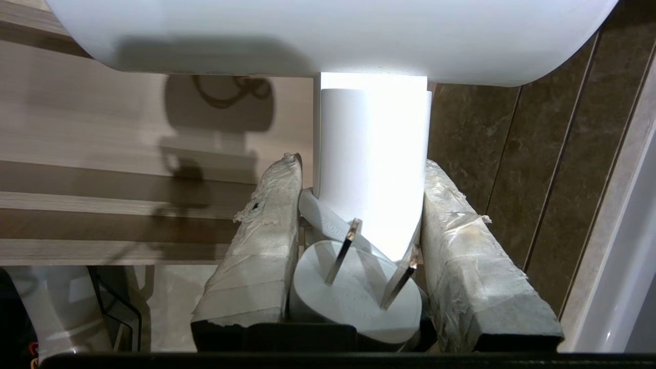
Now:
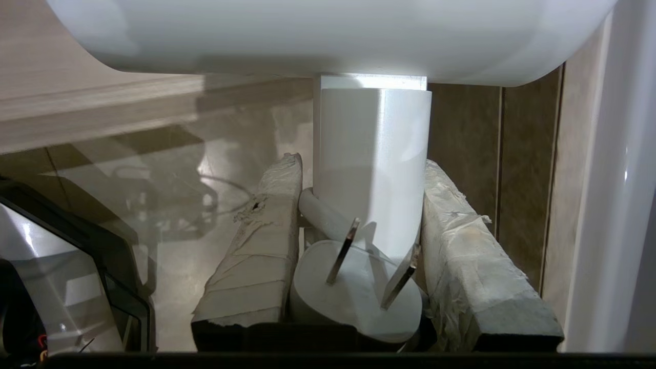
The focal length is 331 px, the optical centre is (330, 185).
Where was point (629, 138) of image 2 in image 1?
[585, 277]
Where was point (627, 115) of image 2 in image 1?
[584, 260]
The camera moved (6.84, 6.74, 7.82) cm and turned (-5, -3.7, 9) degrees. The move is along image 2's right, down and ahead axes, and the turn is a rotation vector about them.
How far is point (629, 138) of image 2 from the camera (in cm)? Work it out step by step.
In image 1: (585, 277)
Lens distortion: small
Without the rotation = (585, 277) rotated by (5, 3.7, -9) degrees = (626, 207)
Disparity in y = 207 - 138 = 69 px
Pixels from centre = 207 - 185 = 22 px
Depth = (focal length × move down - pixels from centre × move ahead) / disparity = (331 × 6.74 - 22 × 7.82) / 69 = (2230.94 - 172.04) / 69 = 2058.9 / 69 = 29.8 cm
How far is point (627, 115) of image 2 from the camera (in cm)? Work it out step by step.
In image 1: (584, 260)
Lens distortion: small
Without the rotation = (584, 260) rotated by (5, 3.7, -9) degrees = (624, 190)
Disparity in y = 190 - 115 = 75 px
Pixels from centre = 190 - 185 = 5 px
Depth = (focal length × move down - pixels from centre × move ahead) / disparity = (331 × 6.74 - 5 × 7.82) / 75 = (2230.94 - 39.1) / 75 = 2191.84 / 75 = 29.2 cm
